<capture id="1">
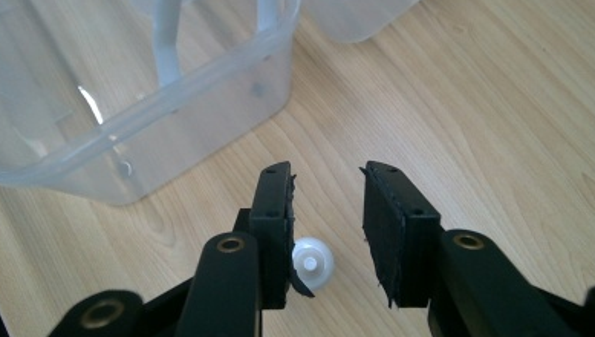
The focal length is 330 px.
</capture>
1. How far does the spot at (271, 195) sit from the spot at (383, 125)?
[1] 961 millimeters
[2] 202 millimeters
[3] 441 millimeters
[2] 202 millimeters
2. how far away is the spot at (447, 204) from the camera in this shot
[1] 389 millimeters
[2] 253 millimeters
[2] 253 millimeters
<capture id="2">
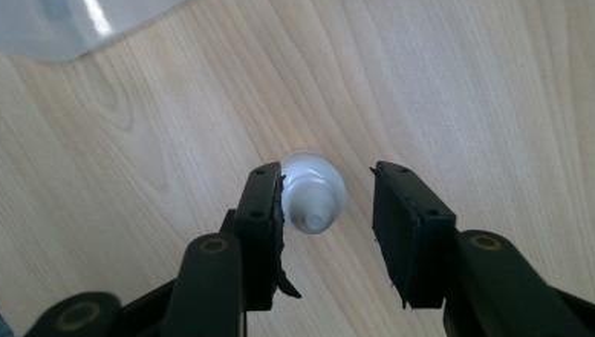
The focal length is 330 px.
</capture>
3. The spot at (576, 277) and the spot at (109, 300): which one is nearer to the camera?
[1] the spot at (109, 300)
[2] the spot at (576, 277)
[1] the spot at (109, 300)
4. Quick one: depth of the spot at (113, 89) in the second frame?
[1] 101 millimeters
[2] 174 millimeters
[2] 174 millimeters
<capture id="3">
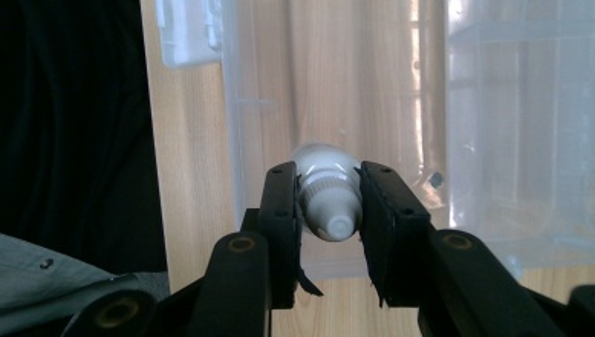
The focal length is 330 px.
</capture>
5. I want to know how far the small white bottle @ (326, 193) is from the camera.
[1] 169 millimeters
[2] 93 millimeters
[2] 93 millimeters
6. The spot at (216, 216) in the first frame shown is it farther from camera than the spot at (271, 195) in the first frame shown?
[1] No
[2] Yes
[2] Yes
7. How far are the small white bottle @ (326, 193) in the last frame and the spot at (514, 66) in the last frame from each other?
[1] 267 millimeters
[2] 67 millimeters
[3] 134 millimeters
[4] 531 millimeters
[1] 267 millimeters
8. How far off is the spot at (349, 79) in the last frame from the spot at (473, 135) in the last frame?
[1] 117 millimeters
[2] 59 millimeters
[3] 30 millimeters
[1] 117 millimeters
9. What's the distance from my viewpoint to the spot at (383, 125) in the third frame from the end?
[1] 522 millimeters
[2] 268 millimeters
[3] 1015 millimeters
[2] 268 millimeters
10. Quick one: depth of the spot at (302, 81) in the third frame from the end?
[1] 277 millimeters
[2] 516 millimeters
[1] 277 millimeters
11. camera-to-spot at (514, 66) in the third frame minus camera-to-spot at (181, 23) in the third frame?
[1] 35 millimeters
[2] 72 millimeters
[2] 72 millimeters
